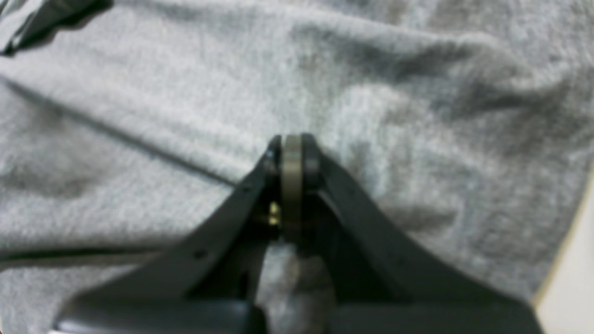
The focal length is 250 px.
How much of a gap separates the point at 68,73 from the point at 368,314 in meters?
0.210

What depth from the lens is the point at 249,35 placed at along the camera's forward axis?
0.432 feet

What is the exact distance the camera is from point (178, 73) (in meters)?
0.143

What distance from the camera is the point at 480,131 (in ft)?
0.343

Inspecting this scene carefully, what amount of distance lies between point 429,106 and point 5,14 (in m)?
0.291

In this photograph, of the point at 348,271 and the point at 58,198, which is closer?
the point at 348,271

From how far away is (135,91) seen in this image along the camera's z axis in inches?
5.73

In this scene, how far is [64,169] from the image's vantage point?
14.5 cm

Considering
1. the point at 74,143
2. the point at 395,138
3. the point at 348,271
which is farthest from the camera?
the point at 74,143

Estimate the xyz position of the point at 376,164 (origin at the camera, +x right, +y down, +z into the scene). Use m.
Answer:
(0.033, -0.001, 0.107)

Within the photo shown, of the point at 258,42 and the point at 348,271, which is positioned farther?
the point at 258,42

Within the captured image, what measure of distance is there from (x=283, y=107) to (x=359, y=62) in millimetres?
41

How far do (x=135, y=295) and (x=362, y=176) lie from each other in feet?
0.285

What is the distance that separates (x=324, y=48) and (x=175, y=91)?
85 mm

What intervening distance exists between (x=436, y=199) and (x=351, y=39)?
0.079m

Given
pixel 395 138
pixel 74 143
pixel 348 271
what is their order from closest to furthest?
pixel 348 271 → pixel 395 138 → pixel 74 143

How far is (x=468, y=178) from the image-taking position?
102 millimetres

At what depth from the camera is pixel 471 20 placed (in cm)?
11.2

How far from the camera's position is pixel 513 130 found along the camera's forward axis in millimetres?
101

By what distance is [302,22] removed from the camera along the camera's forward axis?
120 mm

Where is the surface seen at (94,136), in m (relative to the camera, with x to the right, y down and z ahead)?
(-0.120, -0.018, 0.149)

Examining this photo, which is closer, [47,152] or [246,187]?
[246,187]

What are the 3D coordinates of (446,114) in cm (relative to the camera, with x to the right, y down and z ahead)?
(6.3, -2.3, 10.8)
